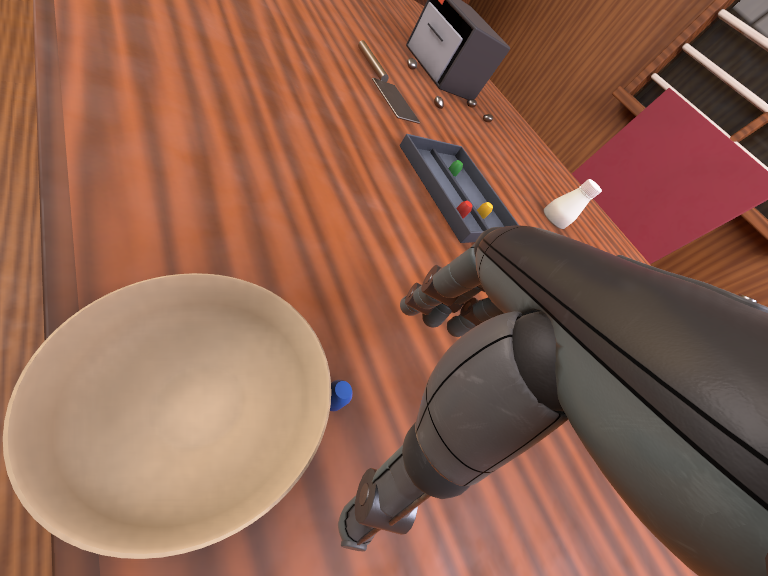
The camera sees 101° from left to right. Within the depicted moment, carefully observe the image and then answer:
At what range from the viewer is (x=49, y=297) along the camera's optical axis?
18.2 centimetres

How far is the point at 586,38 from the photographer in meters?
2.042

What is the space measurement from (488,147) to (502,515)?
66.0 cm

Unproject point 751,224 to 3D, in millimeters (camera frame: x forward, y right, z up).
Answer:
(1491, 1718, 297)

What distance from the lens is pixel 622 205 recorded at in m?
1.359

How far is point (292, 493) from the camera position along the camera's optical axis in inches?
7.35

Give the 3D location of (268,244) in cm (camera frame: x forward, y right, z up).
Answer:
(27.4, -9.9, 3.7)

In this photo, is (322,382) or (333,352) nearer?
(322,382)

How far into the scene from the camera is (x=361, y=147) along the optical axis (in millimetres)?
433

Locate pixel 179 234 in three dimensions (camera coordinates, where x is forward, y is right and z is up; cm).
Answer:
(24.0, -15.4, 4.0)

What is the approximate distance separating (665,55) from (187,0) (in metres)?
2.331

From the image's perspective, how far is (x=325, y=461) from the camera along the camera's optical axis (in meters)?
0.204

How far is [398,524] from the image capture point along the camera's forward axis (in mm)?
127

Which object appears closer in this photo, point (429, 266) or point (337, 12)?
point (429, 266)

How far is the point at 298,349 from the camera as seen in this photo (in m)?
0.204

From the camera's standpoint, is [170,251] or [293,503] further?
[170,251]

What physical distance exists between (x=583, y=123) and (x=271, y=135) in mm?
2456

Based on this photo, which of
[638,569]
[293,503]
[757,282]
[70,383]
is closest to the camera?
[70,383]

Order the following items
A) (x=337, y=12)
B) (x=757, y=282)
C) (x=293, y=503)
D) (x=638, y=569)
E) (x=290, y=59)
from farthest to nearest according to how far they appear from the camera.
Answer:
(x=757, y=282) → (x=337, y=12) → (x=290, y=59) → (x=638, y=569) → (x=293, y=503)

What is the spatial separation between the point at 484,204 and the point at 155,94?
0.409 metres

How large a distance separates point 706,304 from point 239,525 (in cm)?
17.1

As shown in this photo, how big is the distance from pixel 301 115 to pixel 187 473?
39.7 centimetres

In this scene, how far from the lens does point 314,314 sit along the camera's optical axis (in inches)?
10.17
